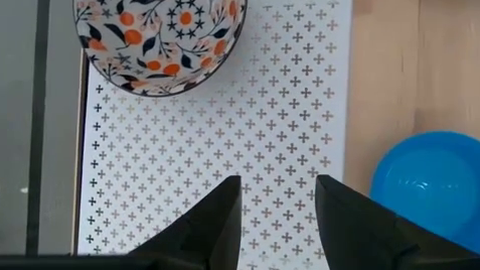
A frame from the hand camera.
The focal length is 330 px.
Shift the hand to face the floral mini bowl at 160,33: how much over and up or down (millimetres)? left: 81 millimeters; up: 44 millimeters
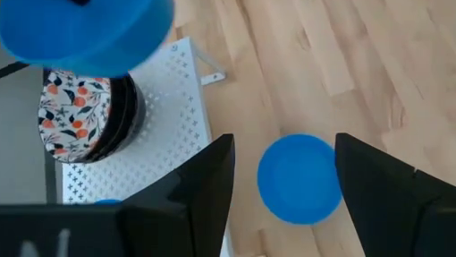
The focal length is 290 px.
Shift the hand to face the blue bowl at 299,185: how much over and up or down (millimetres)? right: 46 millimeters; down: 215 millimeters
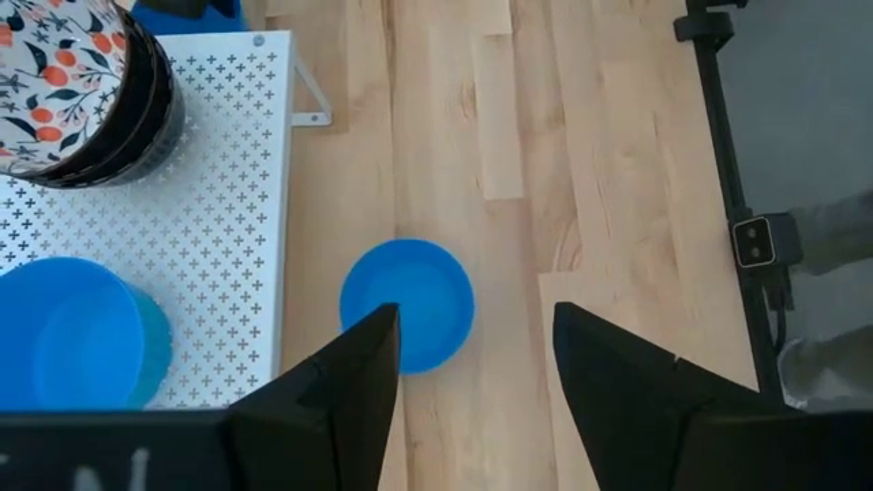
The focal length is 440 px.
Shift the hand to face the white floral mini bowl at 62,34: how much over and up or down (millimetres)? left: 256 millimeters; up: 90 millimeters
